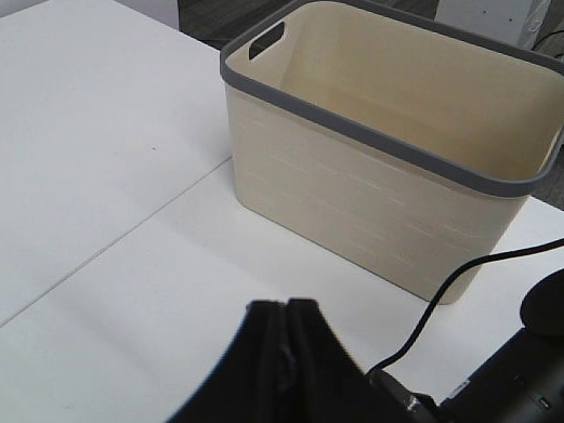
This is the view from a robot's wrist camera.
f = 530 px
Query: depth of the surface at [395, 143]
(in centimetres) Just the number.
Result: 49.1
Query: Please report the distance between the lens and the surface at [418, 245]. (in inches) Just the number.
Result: 22.3
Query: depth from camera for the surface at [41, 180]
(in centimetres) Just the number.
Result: 72.5
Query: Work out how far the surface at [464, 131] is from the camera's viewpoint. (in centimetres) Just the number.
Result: 71.1
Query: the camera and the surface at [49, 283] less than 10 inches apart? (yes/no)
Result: No
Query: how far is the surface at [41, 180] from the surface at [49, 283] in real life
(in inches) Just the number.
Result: 7.1
